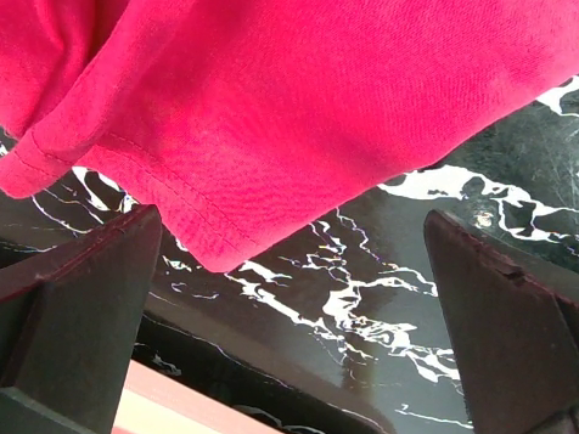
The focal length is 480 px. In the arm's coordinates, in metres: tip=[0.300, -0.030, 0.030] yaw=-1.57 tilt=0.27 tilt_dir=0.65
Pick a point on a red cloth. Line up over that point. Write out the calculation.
Red cloth: pixel (252, 40)
Going straight down, the gripper lands at: (296, 206)
Gap right in the picture ≈ -0.013 m
Gap up in the picture ≈ 0.054 m
Picture right, in the arm's axes = (cos(yaw), sin(yaw)) = (cos(-1.57), sin(-1.57)) = (0.001, -1.000)
Picture up, in the arm's axes = (-sin(yaw), cos(yaw)) = (1.000, 0.001)
Move = gap right · picture right + gap up · picture up = -0.013 · (0.001, -1.000) + 0.054 · (1.000, 0.001) = (0.054, 0.013) m
Goal = tip + move = (0.300, -0.030) + (0.054, 0.013) = (0.354, -0.017) m
Length of the move = √(0.054² + 0.013²) = 0.056 m
Lined up already (within 0.02 m)? 0.056 ≥ 0.02, so no
